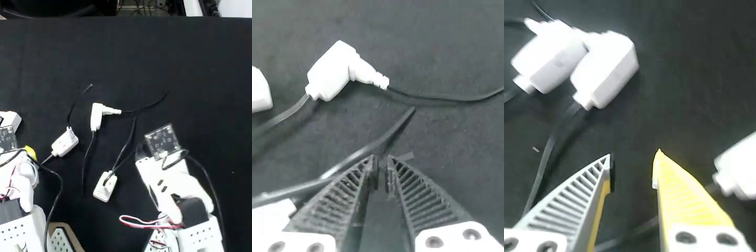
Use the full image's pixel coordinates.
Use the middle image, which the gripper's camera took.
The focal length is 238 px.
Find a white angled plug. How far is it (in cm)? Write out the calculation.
Location: (336, 71)
Opposite edges: (329, 101), (364, 60)
Span in the image = √((364 - 329)² + (101 - 60)²) = 54 px
Actual span ≈ 4.9 cm
Depth = focal length × actual span / span in the image = 238 × 4.9 / 54 = 21.6 cm
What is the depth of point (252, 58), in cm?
22.4
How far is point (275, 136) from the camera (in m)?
0.19
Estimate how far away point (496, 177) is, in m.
0.20
